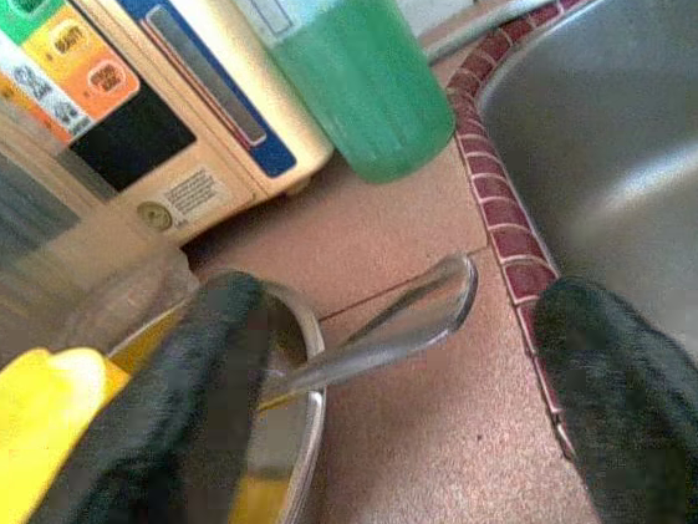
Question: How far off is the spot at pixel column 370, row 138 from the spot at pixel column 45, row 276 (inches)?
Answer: Approximately 6.7 inches.

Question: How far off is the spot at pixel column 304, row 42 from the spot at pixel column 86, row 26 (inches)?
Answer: Approximately 3.6 inches.

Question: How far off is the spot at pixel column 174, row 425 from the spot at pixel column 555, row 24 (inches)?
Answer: Approximately 12.2 inches.

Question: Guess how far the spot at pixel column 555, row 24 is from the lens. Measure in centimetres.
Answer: Approximately 28.6 centimetres.

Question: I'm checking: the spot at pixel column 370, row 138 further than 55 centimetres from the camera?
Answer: Nope.

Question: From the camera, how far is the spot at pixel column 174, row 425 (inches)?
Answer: Approximately 2.4 inches.

